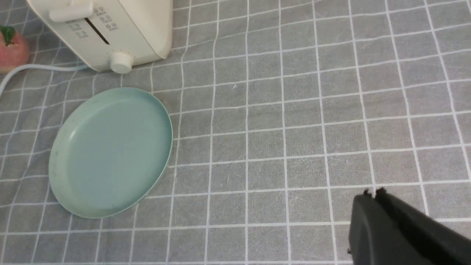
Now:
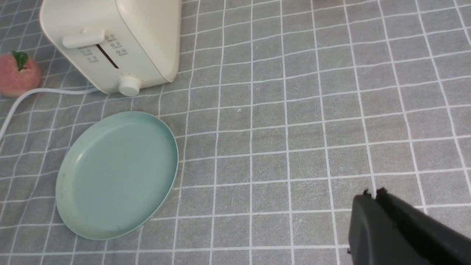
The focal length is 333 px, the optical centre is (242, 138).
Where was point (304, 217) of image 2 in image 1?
[300, 194]
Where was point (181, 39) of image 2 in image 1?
[175, 14]
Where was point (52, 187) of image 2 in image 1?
[45, 166]
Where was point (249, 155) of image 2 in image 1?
[245, 132]
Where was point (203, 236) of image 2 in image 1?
[199, 214]
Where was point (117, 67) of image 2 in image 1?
[107, 42]
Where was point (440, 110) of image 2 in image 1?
[439, 85]
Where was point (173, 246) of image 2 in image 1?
[169, 224]
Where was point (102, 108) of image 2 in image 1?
[92, 83]
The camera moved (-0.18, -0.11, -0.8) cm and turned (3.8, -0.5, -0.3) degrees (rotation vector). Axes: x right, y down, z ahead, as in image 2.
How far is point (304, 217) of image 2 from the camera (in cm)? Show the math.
In image 1: (300, 194)
Lens distortion: small
Corrected for the turn = (300, 194) rotated by (-3.8, 0.5, 0.3) degrees = (303, 217)
Disparity in x = 303 - 304 = -1 px, too small to triangulate
Estimated depth ≈ 39.3 cm
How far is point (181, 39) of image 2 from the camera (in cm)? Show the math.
In image 1: (175, 14)
Lens distortion: small
Corrected for the turn = (175, 14) rotated by (-3.8, 0.5, 0.3) degrees = (180, 38)
Disparity in x = 180 - 181 = -1 px, too small to triangulate
Estimated depth ≈ 58.0 cm
